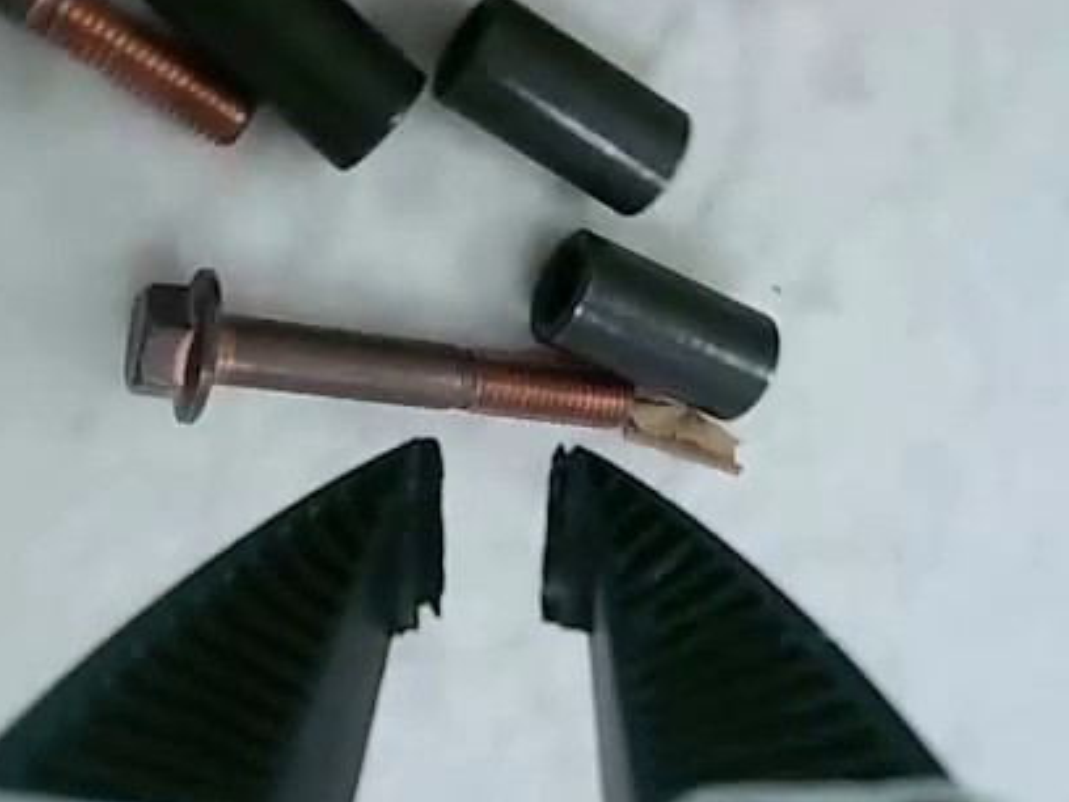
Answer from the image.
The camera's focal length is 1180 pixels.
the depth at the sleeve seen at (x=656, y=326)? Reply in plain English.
The sleeve seen at (x=656, y=326) sits about 17 cm away.

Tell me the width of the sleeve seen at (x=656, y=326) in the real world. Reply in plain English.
Around 2 cm, I'd say.

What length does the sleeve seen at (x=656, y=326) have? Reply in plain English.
It comes to about 4 cm.

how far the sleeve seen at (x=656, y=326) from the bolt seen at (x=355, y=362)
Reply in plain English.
The distance is about 4 cm.

